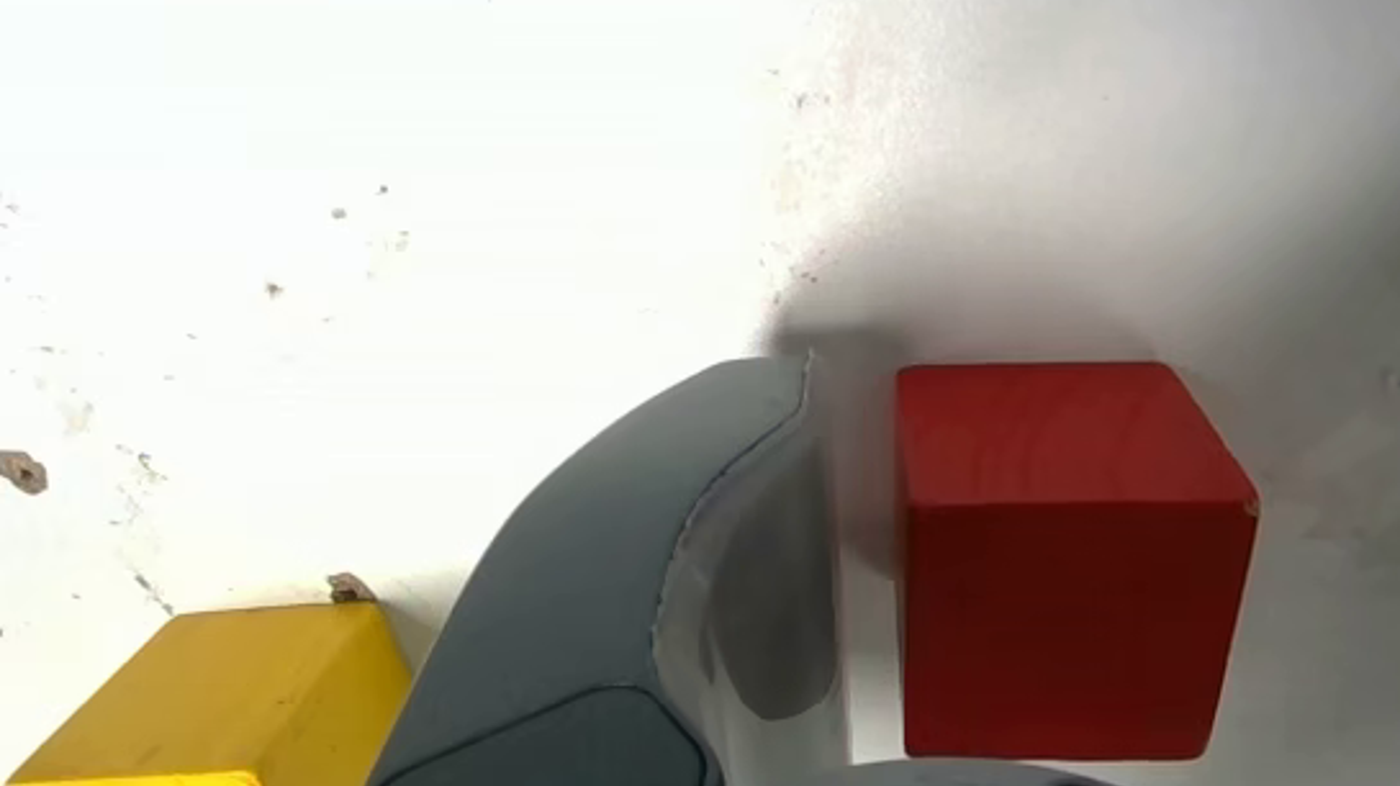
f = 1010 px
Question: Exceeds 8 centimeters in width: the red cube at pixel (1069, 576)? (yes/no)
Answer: No

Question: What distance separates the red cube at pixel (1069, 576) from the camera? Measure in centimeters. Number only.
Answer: 11.9

